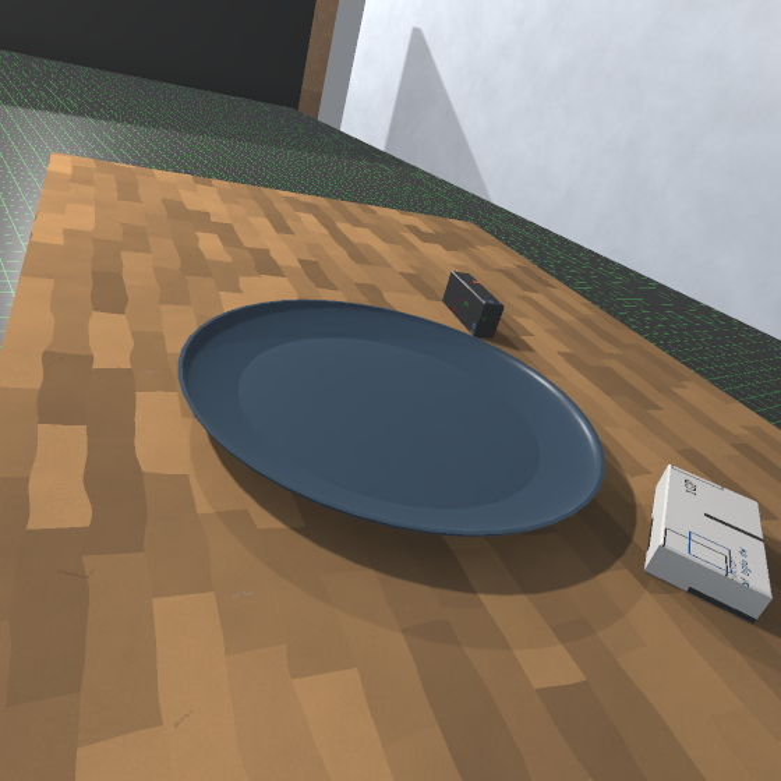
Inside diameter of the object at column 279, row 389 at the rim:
19 centimeters
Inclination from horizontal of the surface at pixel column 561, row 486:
19°
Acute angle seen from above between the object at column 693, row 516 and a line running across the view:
64°
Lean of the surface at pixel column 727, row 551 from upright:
90°
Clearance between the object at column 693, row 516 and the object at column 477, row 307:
16 centimeters
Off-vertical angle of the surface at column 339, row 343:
89°
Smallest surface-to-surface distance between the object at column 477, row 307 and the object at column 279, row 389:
4 centimeters
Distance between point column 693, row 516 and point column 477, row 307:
20 centimeters
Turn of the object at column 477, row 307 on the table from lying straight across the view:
72°
